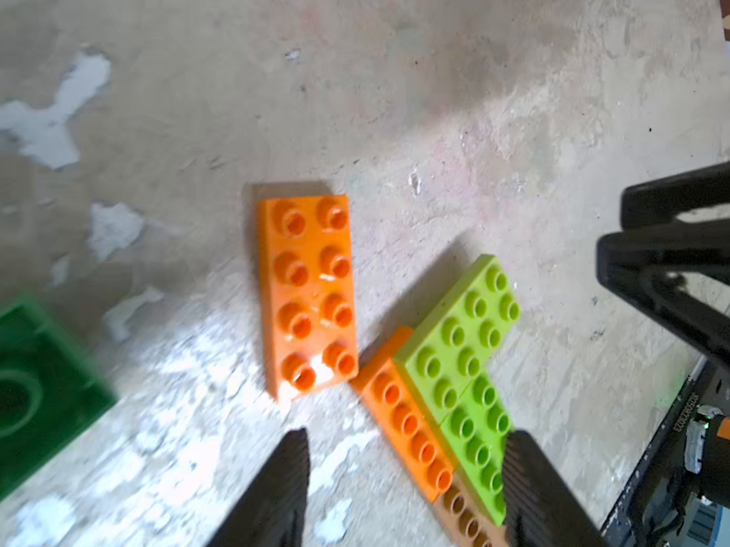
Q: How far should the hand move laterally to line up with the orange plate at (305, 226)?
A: Measured left/right from the fingertips, the orange plate at (305, 226) sits 3.6 cm to the left.
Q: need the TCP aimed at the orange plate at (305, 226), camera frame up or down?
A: For pointing at the orange plate at (305, 226), the required shift in the wrist image is up.
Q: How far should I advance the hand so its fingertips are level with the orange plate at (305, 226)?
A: The forward distance from the fingertips along the gripper's axis to the orange plate at (305, 226) is 6.8 cm.
